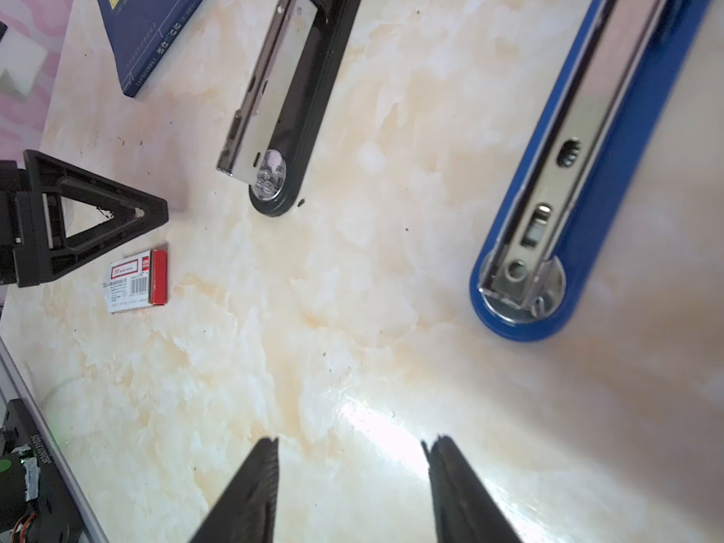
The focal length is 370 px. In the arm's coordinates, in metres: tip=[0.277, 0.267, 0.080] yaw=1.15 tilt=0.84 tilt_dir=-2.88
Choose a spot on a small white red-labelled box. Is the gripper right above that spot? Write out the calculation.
Small white red-labelled box: pixel (134, 281)
Where the gripper would land: (445, 400)
Gap right in the picture: about -0.238 m
Gap up in the picture: about 0.057 m
Picture right, in the arm's axes = (cos(yaw), sin(yaw)) = (cos(1.15), sin(1.15)) = (0.408, 0.913)
Picture up, in the arm's axes = (-sin(yaw), cos(yaw)) = (-0.913, 0.408)
Move = gap right * picture right + gap up * picture up = -0.238 * (0.408, 0.913) + 0.057 * (-0.913, 0.408) = (-0.149, -0.194) m
Goal = tip + move = (0.277, 0.267) + (-0.149, -0.194) = (0.128, 0.073) m
Length of the move = sqrt((-0.149)^2 + (-0.194)^2) = 0.245 m
Lined up (within 0.02 m)? 0.245 >= 0.02, so no
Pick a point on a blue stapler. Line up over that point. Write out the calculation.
Blue stapler: pixel (627, 55)
Where the gripper would land: (445, 400)
Gap right in the picture: about 0.069 m
Gap up in the picture: about 0.104 m
Picture right, in the arm's axes = (cos(yaw), sin(yaw)) = (cos(1.15), sin(1.15)) = (0.408, 0.913)
Picture up, in the arm's axes = (-sin(yaw), cos(yaw)) = (-0.913, 0.408)
Move = gap right * picture right + gap up * picture up = 0.069 * (0.408, 0.913) + 0.104 * (-0.913, 0.408) = (-0.067, 0.105) m
Goal = tip + move = (0.277, 0.267) + (-0.067, 0.105) = (0.210, 0.372) m
Length of the move = sqrt((-0.067)^2 + 0.105^2) = 0.125 m
Lined up to begin with (within 0.02 m)? 0.125 >= 0.02, so no
